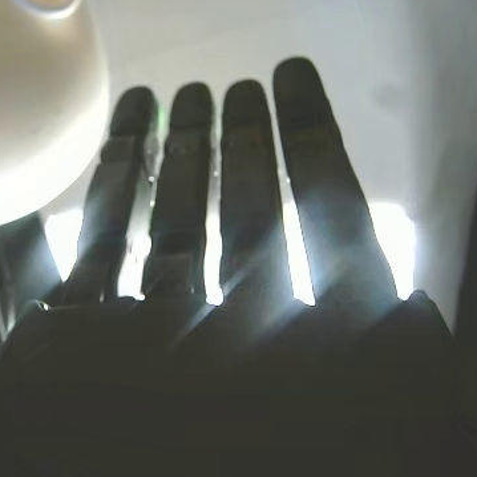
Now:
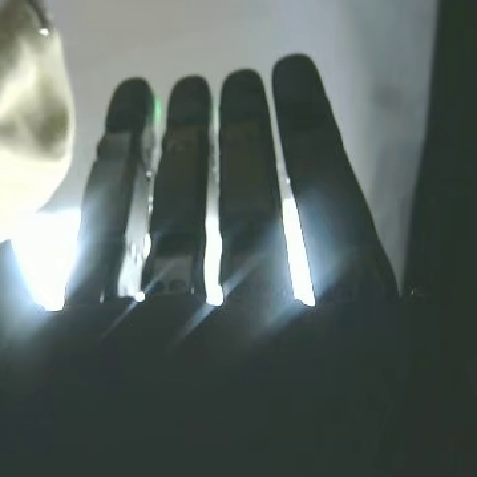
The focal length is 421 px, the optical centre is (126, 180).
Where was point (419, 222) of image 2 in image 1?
out of view
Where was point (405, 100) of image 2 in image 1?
[472, 97]
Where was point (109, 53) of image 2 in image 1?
[154, 49]
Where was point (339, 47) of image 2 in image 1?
[400, 40]
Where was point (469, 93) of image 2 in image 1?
out of view
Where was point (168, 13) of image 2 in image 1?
[216, 7]
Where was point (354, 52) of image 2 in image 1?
[416, 46]
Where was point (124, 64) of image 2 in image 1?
[169, 60]
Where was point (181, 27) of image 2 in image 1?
[230, 21]
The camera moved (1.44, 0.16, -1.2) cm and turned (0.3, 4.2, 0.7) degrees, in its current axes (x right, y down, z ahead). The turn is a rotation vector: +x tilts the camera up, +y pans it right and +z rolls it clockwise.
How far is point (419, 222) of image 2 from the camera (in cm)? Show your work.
Match in image 1: out of view, so can't triangulate
Depth by eye ~ 51.6 cm
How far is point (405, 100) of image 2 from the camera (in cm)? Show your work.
Match in image 1: (472, 97)
Lens distortion: too large to triangulate
Depth by eye ~ 45.5 cm
